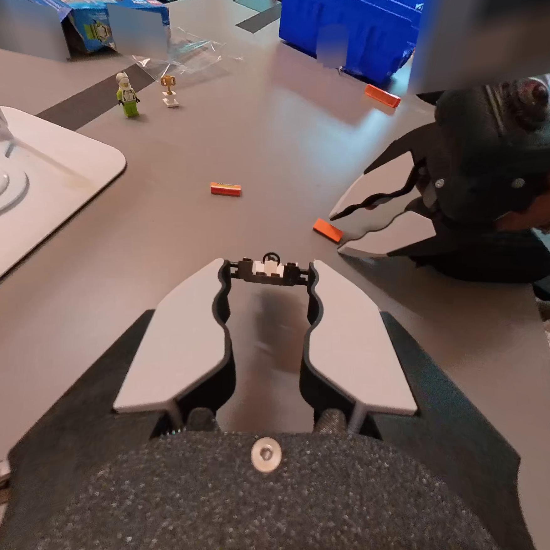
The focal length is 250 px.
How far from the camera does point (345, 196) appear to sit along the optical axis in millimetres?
251

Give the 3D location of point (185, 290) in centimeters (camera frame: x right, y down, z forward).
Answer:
(-3.6, 0.6, 10.0)

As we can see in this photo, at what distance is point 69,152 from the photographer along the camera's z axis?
261 millimetres

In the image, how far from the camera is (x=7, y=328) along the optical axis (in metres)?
0.168

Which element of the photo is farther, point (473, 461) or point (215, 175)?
point (215, 175)

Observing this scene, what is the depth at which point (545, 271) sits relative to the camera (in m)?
0.305

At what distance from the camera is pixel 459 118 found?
11.0 cm

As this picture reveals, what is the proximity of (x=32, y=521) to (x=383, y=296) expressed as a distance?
26.1 cm

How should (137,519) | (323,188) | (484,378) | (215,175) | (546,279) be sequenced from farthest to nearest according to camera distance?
(546,279)
(323,188)
(215,175)
(484,378)
(137,519)

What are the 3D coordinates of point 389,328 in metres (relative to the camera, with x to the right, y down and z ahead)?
(0.038, 0.018, 0.085)

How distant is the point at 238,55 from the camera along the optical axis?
494 millimetres

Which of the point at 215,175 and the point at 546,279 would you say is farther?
the point at 546,279

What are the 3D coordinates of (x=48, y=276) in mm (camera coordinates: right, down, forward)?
(-177, 1, 193)

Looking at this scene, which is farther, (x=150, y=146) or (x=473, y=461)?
(x=150, y=146)

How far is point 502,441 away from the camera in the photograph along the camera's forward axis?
0.167 metres

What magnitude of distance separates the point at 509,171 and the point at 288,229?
0.597 ft

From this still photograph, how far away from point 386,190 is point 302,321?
0.135 metres

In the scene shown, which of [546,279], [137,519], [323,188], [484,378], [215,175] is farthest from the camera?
[546,279]

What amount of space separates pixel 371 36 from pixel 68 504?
740mm

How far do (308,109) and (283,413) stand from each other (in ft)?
1.508

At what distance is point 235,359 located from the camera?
191mm

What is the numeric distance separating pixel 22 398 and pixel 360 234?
1.044 ft

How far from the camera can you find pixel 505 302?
11.30 inches
